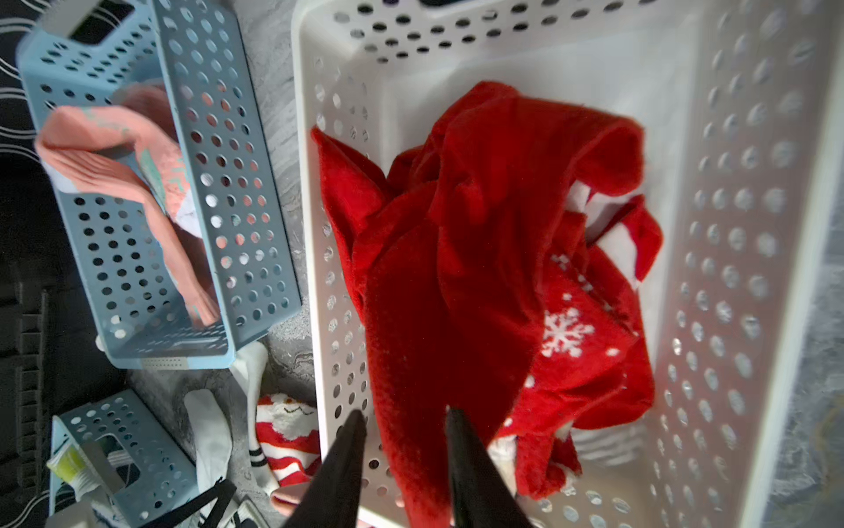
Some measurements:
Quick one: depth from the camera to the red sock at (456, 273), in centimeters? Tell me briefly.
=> 12.8cm.
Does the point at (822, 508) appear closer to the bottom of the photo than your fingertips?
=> Yes.
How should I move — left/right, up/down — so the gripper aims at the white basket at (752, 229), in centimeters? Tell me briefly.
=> 13.2cm to the right and 4.6cm up, roughly.
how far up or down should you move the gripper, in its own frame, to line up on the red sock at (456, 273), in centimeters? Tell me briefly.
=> It's 2.5cm up in the gripper's frame.
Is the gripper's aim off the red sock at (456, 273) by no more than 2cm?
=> No.
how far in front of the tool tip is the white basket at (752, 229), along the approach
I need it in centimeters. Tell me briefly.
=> 4.5cm.
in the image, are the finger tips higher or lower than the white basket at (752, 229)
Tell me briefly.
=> In the image, the finger tips appear lower than the white basket at (752, 229).
